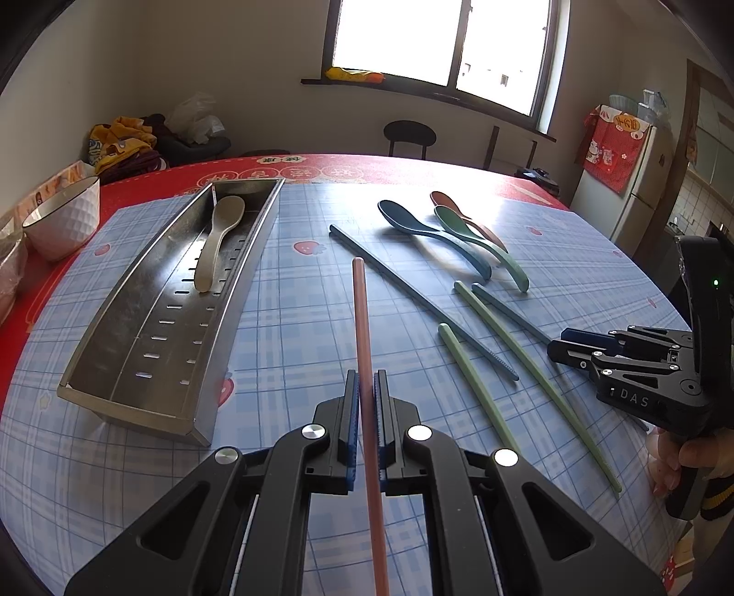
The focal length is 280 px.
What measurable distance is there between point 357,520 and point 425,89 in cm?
154.3

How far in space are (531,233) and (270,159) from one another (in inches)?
19.40

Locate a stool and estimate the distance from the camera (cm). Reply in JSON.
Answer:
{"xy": [409, 135], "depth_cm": 111.3}

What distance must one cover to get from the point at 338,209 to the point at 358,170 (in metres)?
0.188

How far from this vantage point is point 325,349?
0.175 meters

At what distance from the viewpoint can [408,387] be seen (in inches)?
6.36

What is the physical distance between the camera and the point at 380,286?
0.749 feet

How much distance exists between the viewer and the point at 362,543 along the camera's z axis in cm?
9.4

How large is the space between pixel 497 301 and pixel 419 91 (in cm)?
130.3

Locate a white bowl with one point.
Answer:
(64, 216)

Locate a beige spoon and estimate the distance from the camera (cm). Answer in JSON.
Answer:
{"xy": [218, 243], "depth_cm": 21.9}

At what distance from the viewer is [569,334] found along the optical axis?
0.193 metres

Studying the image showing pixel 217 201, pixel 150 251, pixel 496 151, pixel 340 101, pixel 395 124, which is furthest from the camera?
pixel 496 151

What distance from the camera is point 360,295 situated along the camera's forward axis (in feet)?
0.470

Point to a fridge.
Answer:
[638, 197]

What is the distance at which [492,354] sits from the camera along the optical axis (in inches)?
7.10

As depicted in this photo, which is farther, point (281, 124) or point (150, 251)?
point (281, 124)

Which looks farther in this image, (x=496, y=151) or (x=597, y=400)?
(x=496, y=151)

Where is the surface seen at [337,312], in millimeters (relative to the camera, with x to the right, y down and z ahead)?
(-19, 6, 201)

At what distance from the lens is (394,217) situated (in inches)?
11.91

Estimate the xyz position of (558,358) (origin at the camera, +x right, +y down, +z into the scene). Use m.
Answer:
(0.149, 0.041, 0.179)

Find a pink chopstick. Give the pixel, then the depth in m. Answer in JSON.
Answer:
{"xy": [360, 312], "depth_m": 0.138}

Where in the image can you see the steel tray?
(250, 257)
